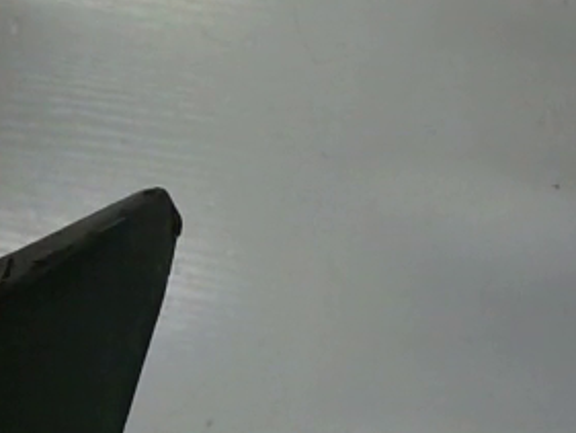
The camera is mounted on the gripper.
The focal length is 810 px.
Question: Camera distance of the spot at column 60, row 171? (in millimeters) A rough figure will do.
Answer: About 322 mm.

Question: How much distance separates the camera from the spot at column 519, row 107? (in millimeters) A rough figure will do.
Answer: About 298 mm.

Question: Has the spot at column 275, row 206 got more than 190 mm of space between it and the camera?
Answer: Yes.

